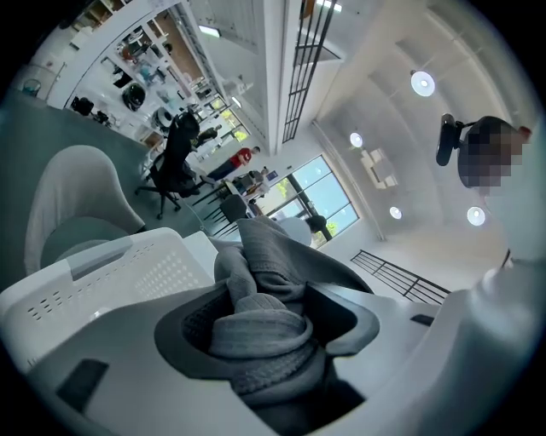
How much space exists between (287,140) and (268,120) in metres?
1.897

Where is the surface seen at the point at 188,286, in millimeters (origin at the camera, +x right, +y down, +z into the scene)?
(-161, 126, 207)

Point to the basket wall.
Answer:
(103, 277)

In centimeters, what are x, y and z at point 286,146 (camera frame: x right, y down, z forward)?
(52.4, -283.5, 449.8)

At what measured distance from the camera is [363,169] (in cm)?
397.0

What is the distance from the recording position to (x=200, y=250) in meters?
0.588

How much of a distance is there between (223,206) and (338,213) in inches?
172.06

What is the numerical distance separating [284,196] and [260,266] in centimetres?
470.0

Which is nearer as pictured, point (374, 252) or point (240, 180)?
point (240, 180)

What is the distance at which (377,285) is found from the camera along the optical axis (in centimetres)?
314.4

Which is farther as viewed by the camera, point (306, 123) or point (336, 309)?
point (306, 123)

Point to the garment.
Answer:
[260,328]

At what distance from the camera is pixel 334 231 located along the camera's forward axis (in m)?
4.835

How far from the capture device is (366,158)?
3584mm

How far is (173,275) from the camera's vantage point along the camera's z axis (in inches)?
7.79

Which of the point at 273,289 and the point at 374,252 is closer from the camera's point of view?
the point at 273,289

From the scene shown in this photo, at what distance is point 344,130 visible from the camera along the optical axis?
3.776 metres

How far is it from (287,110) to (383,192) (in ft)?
13.505

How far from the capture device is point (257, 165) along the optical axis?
4439mm
